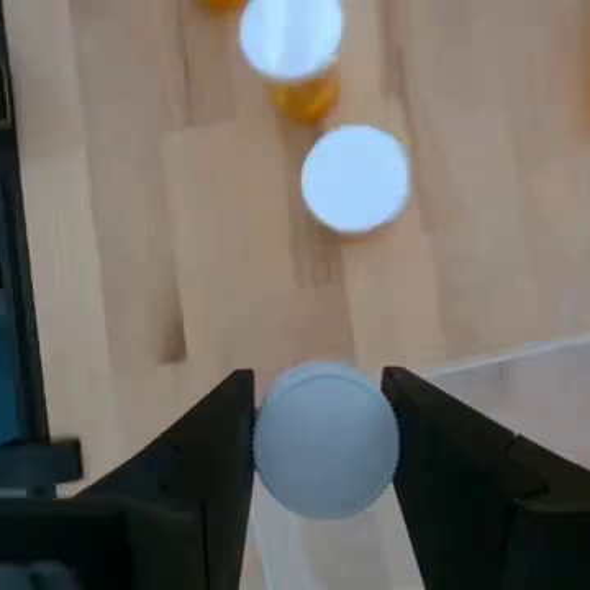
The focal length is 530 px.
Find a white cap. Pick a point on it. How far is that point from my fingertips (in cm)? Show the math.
Where the fingertips would meet: at (316, 389), depth ≈ 10.9 cm
White cap: at (325, 467), depth ≈ 8.9 cm
Ahead = object depth − fingertip depth = 8.9 − 10.9 = -2.0 cm
Right of the fingertips ≈ 0.0 cm
Down from the fingertips ≈ 1.0 cm
Distance = √(ahead² + right² + down²) = √((-2.0)² + 0.0² + 1.0²) = 2.2 cm
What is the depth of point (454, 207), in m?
0.28
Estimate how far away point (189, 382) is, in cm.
30.1
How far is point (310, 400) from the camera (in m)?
0.09
